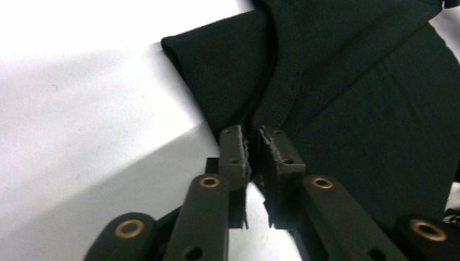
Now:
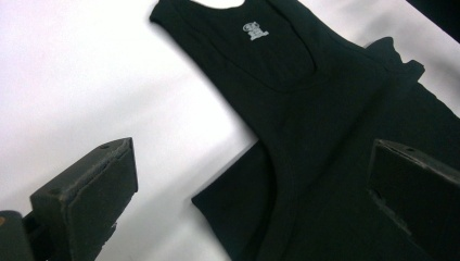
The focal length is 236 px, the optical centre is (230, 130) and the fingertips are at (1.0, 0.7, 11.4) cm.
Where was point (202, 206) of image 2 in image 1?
[173, 51]
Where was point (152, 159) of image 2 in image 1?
out of view
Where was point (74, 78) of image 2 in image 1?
out of view
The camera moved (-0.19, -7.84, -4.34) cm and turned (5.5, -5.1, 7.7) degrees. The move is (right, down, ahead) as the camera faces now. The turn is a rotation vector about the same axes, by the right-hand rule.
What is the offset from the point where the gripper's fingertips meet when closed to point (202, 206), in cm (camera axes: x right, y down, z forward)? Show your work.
Match in image 1: (173, 51)
Lens distortion: small
With the camera's turn undone = (173, 51) rotated by (-5.5, 5.1, -7.7) degrees = (188, 83)
Disparity in y = 83 - 206 = -123 px
Pixels from centre = 83 - 130 = -47 px
Depth = (focal length · move down - pixels from centre · move ahead) / disparity = (236 · (-7.84) - (-47) · (-4.34)) / (-123) = (-1850.24 - 203.98) / (-123) = -2054.22 / (-123) = 16.7 cm
Right of the camera = (x - centre x) · depth / focal length = (202 - 230) · 16.7 / 236 = -2.0 cm
Down from the camera = (y - centre y) · depth / focal length = (206 - 130) · 16.7 / 236 = 5.4 cm
From the fingertips = (right, down, depth) - fingertips = (-2.0, 5.4, 16.7) - (1.0, 0.7, 11.4) = (-3.0, 4.7, 5.3) cm
Is that point where the fingertips would close? no
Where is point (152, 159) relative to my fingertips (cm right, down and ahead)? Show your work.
Match in image 1: out of view, so can't triangulate
Estimated depth ≈ 17.8 cm
Right of the camera = (x - centre x) · depth / focal length = (152 - 230) · 17.8 / 236 = -5.9 cm
Down from the camera = (y - centre y) · depth / focal length = (159 - 130) · 17.8 / 236 = 2.2 cm
From the fingertips = (right, down, depth) - fingertips = (-5.9, 2.2, 17.8) - (1.0, 0.7, 11.4) = (-6.9, 1.5, 6.4) cm
Is that point where the fingertips would close? no
